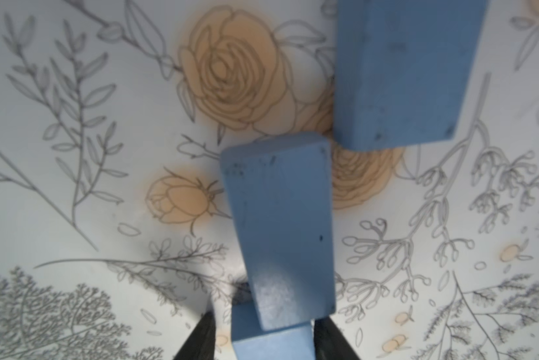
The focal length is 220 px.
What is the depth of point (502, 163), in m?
0.08
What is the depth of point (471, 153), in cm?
7.7
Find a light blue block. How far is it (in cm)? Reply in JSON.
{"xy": [277, 353], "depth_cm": 8.6}
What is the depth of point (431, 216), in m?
0.09
